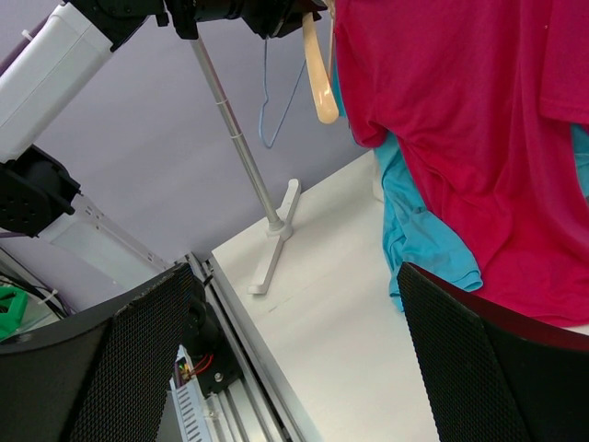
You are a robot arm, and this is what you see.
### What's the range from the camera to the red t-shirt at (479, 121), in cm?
51.1

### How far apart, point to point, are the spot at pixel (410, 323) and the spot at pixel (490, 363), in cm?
5.5

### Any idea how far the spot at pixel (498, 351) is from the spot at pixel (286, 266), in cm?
66.2

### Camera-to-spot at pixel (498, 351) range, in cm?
7.5

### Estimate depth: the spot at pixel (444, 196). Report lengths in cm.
60.0

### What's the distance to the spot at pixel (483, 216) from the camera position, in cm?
55.4

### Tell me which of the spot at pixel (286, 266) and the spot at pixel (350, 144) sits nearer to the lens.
spot at pixel (286, 266)

